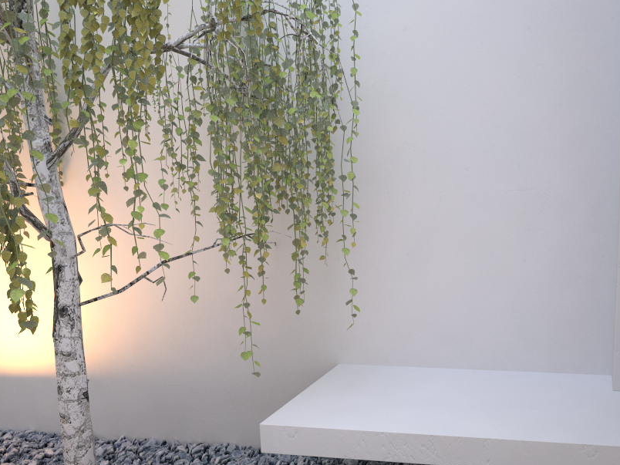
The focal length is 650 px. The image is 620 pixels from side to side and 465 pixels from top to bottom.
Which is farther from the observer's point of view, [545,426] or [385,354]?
[385,354]

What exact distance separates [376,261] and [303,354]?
21.3 inches

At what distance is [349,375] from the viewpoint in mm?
2657

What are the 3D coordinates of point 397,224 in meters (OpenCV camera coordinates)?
(0.35, -0.03, 2.67)

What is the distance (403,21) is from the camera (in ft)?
8.48

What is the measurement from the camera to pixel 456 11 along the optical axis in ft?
8.18

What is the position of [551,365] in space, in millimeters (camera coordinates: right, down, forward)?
(963, 530, 2451)

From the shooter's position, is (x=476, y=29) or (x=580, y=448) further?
(x=476, y=29)

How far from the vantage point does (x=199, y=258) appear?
307 centimetres

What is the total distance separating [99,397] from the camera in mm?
3370

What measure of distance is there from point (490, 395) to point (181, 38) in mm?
1582

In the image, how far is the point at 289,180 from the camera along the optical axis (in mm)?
2363

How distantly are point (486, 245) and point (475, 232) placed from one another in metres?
0.07

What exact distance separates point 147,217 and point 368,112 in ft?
3.66

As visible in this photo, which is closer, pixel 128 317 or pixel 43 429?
pixel 128 317

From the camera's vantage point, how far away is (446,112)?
2544mm

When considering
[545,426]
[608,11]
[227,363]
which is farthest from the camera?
[227,363]

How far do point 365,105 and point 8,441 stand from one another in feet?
7.58

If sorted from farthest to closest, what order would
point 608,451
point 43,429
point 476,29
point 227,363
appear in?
point 43,429
point 227,363
point 476,29
point 608,451

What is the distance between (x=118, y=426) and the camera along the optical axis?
11.0ft

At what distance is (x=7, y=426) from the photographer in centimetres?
361

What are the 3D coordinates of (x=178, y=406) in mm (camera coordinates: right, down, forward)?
(-583, 810, 3196)

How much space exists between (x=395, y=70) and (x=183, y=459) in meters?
1.89
